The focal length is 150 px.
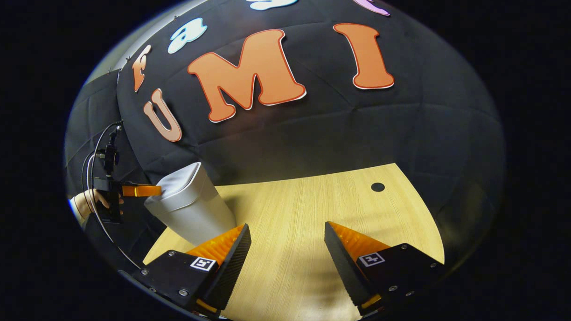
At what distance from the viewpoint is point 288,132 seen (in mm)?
484

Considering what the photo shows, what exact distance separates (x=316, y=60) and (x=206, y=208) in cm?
55.0

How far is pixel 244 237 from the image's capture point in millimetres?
119

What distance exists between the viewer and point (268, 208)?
0.520m

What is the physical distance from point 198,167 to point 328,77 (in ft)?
1.562

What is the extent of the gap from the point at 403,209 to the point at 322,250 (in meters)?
0.276

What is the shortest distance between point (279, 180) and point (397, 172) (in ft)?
1.626

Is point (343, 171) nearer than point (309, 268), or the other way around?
point (309, 268)

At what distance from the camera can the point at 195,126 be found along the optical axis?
0.506 metres

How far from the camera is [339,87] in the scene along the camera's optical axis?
1.204 ft

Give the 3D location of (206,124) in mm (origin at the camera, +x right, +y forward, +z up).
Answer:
(-294, 495, 155)

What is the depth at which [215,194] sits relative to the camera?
422 millimetres

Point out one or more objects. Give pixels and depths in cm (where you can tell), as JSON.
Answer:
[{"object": "bin", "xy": [192, 205], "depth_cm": 30.9}, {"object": "light wooden desk", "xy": [309, 214], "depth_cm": 43.9}, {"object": "cable", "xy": [90, 177]}]

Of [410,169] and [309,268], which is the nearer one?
[309,268]

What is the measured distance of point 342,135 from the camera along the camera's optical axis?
46.7 cm

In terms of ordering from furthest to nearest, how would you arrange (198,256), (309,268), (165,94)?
(165,94) > (309,268) > (198,256)

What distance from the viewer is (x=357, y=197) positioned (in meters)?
0.439

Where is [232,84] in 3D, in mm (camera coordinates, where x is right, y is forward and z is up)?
(-162, 386, 267)
